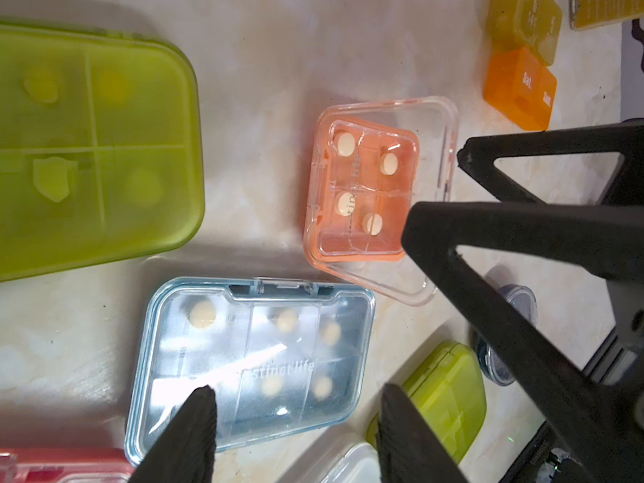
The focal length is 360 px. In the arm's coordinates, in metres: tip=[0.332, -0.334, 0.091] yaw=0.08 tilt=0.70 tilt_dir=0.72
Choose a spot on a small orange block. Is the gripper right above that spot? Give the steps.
Small orange block: at (522, 84)
Going straight down, the gripper lands at: (208, 336)
Offset right in the picture ≈ 0.230 m
Offset up in the picture ≈ 0.119 m
Picture right, in the arm's axes = (cos(yaw), sin(yaw)) = (cos(0.08), sin(0.08)) = (0.997, 0.080)
Picture up, in the arm's axes = (-sin(yaw), cos(yaw)) = (-0.080, 0.997)
Move = offset right × picture right + offset up × picture up = 0.230 × (0.997, 0.080) + 0.119 × (-0.080, 0.997) = (0.220, 0.137) m
New position = tip + move = (0.332, -0.334) + (0.220, 0.137) = (0.552, -0.197) m
Length of the move = √(0.220² + 0.137²) = 0.259 m
Lined up (within 0.02 m)? 0.259 ≥ 0.02, so no
